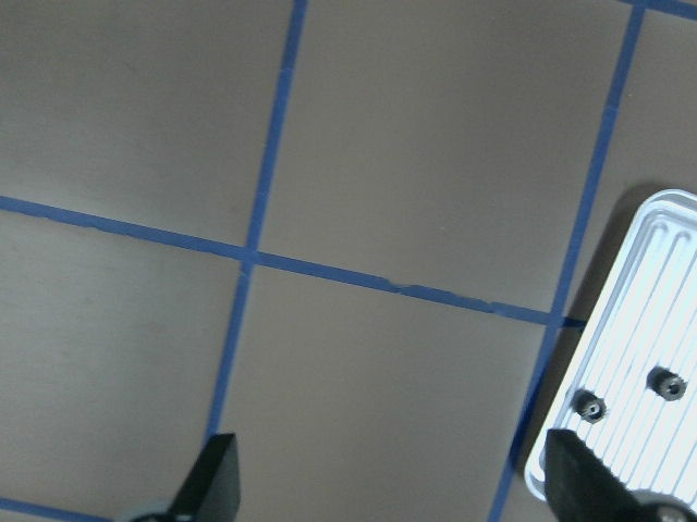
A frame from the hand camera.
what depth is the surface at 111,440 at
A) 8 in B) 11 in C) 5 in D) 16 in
D
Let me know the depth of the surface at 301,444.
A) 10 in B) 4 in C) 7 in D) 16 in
D
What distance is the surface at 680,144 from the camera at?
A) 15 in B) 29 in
A
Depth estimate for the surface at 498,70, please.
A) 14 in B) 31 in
A
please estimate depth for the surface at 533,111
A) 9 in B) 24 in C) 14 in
C
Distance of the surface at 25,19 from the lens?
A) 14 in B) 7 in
A
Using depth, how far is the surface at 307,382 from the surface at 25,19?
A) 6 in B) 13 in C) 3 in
B
